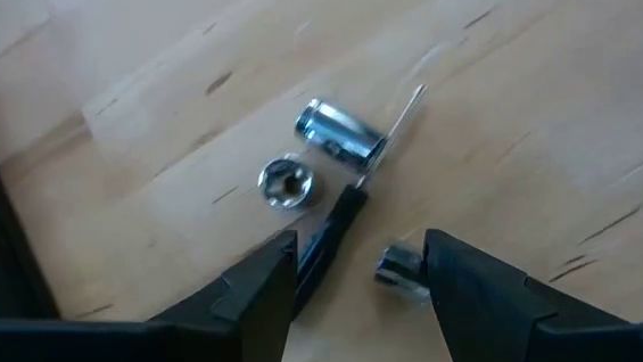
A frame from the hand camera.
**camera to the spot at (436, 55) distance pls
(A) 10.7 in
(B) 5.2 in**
(B) 5.2 in

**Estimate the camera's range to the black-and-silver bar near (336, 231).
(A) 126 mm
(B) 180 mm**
(A) 126 mm

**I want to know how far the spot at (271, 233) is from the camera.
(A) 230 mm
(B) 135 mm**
(B) 135 mm

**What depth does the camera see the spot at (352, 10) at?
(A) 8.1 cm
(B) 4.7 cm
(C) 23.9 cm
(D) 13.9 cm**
(D) 13.9 cm

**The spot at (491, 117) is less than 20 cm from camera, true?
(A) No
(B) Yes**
(B) Yes

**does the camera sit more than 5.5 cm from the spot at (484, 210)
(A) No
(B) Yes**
(B) Yes

